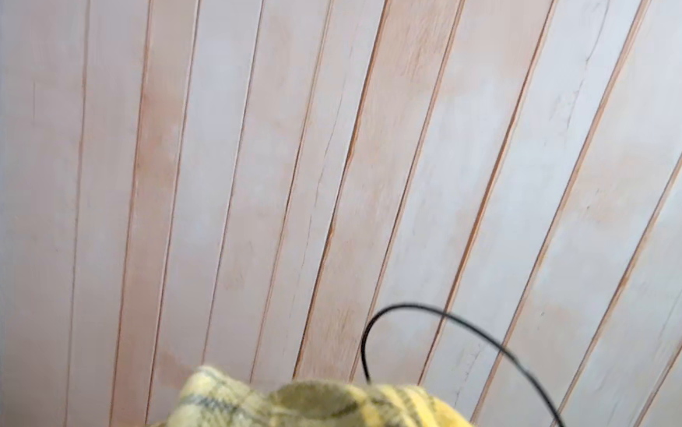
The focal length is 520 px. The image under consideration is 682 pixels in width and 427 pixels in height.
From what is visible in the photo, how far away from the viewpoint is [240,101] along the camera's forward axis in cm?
54.9

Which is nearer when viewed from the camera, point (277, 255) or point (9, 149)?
point (277, 255)

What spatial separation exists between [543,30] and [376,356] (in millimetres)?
327

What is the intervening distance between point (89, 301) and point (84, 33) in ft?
0.977

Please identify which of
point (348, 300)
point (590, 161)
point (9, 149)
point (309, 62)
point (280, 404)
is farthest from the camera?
point (9, 149)

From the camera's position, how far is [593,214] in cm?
49.8

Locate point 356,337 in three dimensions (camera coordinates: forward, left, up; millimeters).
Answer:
(571, -15, -130)

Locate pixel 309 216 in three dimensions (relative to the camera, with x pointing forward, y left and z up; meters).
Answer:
(0.557, 0.036, -0.006)

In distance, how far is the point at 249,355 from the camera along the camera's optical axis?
1.994 ft

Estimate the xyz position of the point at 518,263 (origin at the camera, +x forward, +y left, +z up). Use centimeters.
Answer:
(51.9, -16.8, -4.9)

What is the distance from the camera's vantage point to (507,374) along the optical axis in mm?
545

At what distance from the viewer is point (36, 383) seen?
0.692 meters

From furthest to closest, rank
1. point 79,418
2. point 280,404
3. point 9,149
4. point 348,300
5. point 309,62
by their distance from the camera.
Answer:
point 79,418 → point 9,149 → point 348,300 → point 309,62 → point 280,404

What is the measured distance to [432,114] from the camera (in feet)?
1.677

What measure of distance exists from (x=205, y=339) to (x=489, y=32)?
428mm

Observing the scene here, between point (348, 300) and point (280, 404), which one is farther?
point (348, 300)

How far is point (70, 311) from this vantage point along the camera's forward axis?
25.67 inches

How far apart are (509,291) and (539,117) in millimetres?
152

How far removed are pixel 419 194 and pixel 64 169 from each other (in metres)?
0.416

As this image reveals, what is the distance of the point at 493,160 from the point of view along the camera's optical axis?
1.665 feet

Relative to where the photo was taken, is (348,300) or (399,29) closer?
(399,29)

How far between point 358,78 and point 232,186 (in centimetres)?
16.9

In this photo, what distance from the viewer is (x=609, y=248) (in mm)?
500
